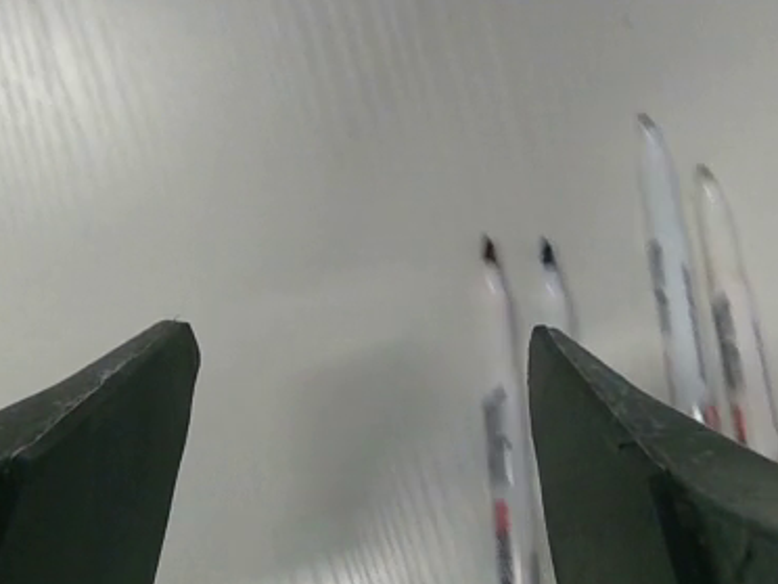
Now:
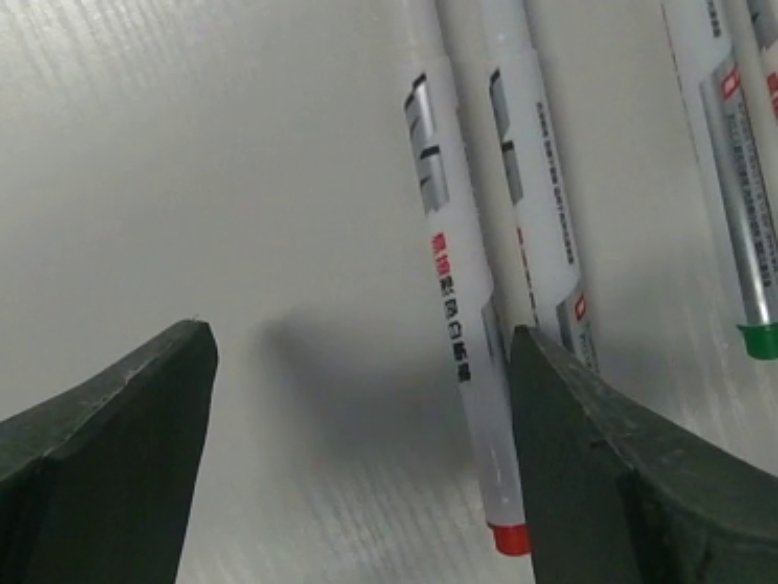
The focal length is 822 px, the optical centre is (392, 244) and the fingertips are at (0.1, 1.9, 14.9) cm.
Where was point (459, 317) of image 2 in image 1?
[509, 560]
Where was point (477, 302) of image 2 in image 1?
[526, 552]
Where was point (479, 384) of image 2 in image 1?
out of view
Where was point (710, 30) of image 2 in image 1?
[698, 376]
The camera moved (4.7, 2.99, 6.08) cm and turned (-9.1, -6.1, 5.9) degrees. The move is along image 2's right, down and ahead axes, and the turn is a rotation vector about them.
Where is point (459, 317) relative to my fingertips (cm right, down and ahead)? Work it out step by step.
Match in image 1: (509, 560)
Lens distortion: small
Corrected for the turn = (509, 560) rotated by (9.1, 6.1, -5.9) degrees = (617, 405)
Disparity in x = 617 - 459 = 158 px
Pixels from centre = 617 - 392 = 225 px
Depth = (focal length * move right - pixels from centre * move ahead) / disparity = (822 * 4.7 - 225 * 6.08) / 158 = (3863.4 - 1368) / 158 = 2495.4 / 158 = 15.8 cm
Right of the camera = (x - centre x) * depth / focal length = (459 - 392) * 15.8 / 822 = 1.3 cm
Down from the camera = (y - centre y) * depth / focal length = (317 - 244) * 15.8 / 822 = 1.4 cm
From the fingertips = (right, down, depth) - fingertips = (1.3, 1.4, 15.8) - (0.1, 1.9, 14.9) = (1.2, -0.5, 0.9) cm
If I closed now, would that point be between the fingertips? maybe
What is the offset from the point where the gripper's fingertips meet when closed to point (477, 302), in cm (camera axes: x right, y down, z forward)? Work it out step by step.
Match in image 1: (526, 552)
Lens distortion: small
Corrected for the turn = (526, 552) rotated by (9.1, 6.1, -5.9) degrees = (634, 397)
Disparity in x = 634 - 477 = 157 px
Pixels from centre = 634 - 392 = 242 px
Depth = (focal length * move right - pixels from centre * move ahead) / disparity = (822 * 4.7 - 242 * 6.08) / 157 = (3863.4 - 1471.36) / 157 = 2392.04 / 157 = 15.2 cm
Right of the camera = (x - centre x) * depth / focal length = (477 - 392) * 15.2 / 822 = 1.6 cm
Down from the camera = (y - centre y) * depth / focal length = (302 - 244) * 15.2 / 822 = 1.1 cm
From the fingertips = (right, down, depth) - fingertips = (1.6, 1.1, 15.2) - (0.1, 1.9, 14.9) = (1.5, -0.8, 0.3) cm
If I closed now, would that point be between the fingertips? maybe
